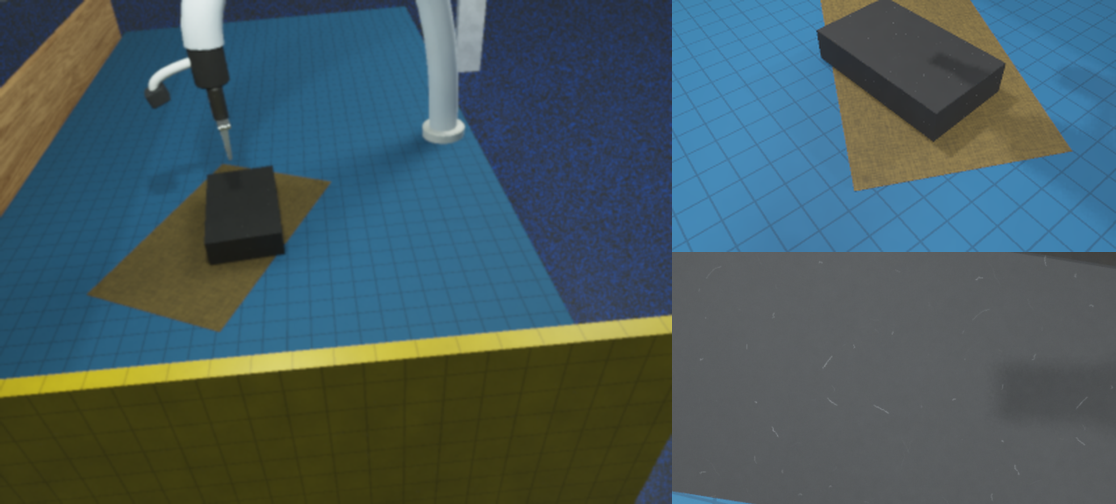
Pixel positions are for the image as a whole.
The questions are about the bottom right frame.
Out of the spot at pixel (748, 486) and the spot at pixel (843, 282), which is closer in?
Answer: The spot at pixel (843, 282), by the look of it.
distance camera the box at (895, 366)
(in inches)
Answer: About 8.3 inches from the camera.
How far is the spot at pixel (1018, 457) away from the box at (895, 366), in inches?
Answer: About 2.5 inches apart.
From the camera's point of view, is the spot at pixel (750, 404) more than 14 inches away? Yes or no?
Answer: No
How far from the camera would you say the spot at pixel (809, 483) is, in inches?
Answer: I'd estimate 9.2 inches.
